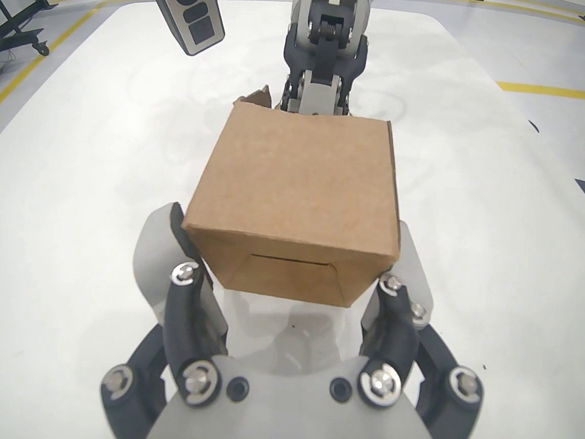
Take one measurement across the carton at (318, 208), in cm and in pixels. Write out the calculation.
Physical size ~ 7.8 cm
Edge pixels: (194, 193), (397, 218)
Apparent size = sqrt((397 - 194)**2 + (218 - 193)**2) = 205 px
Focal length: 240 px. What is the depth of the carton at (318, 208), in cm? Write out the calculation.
Depth = focal length * physical size / apparent size = 240 * 7.8 / 205 = 9.1 cm
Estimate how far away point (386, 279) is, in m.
0.087
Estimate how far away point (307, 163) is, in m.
0.105
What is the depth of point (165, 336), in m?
0.066
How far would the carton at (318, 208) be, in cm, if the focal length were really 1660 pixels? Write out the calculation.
Depth = focal length * physical size / apparent size = 1660 * 7.8 / 205 = 63.2 cm
